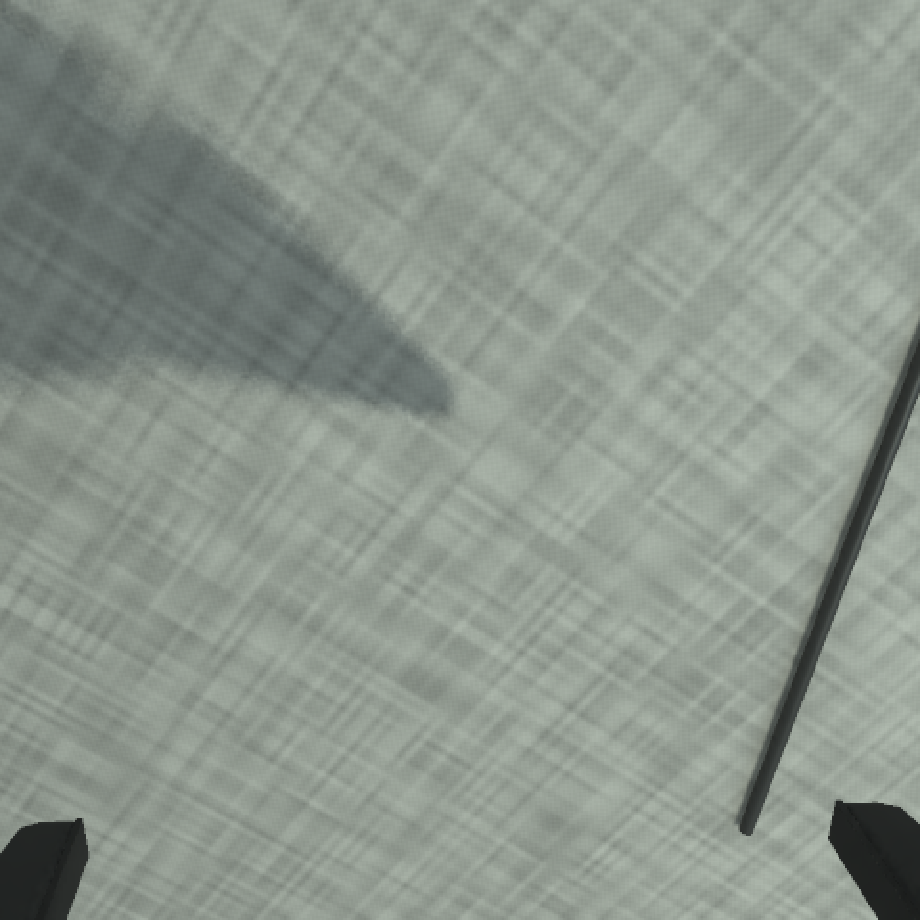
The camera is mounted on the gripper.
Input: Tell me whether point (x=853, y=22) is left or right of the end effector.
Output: right
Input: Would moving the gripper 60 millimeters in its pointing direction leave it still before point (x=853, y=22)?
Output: Yes
